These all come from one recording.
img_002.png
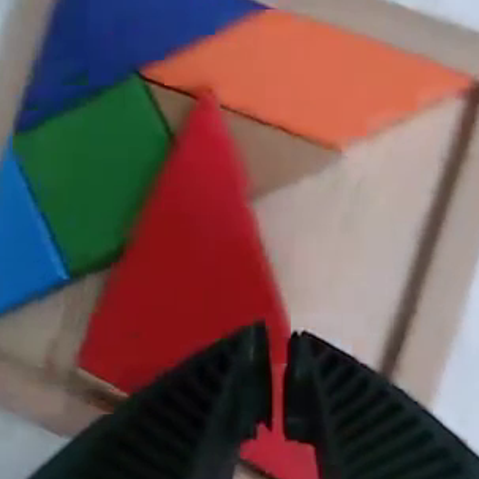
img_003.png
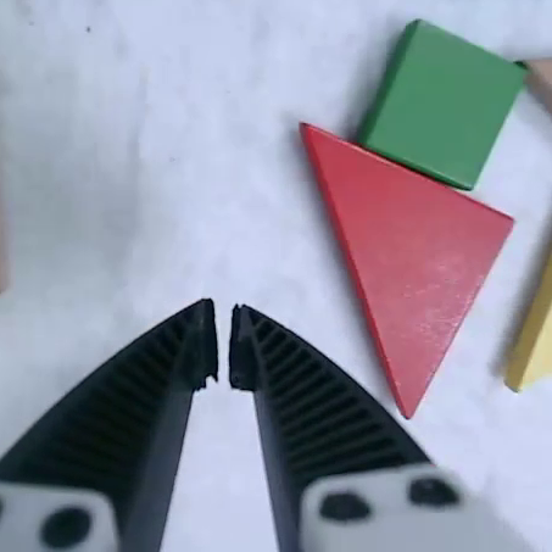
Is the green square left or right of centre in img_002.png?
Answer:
left
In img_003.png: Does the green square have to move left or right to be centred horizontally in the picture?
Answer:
left
